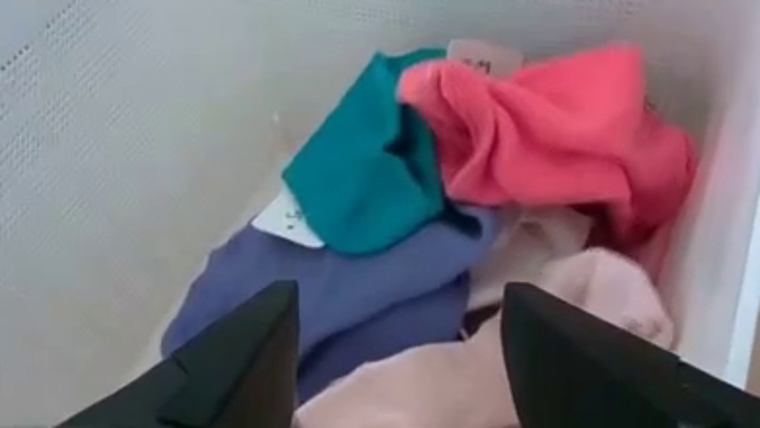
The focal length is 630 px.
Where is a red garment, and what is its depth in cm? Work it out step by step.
Position in the image: (551, 135)
Opposite edges: (440, 164), (690, 142)
Apparent size = sqrt((690 - 440)**2 + (164 - 142)**2) = 251 px
Real size ~ 9.4 cm
Depth = focal length * real size / apparent size = 630 * 9.4 / 251 = 23.6 cm
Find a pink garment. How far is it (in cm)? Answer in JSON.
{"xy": [413, 417], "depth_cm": 20.5}
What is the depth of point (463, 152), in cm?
23.9
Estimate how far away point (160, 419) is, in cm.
6.2
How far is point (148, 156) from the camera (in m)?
0.341
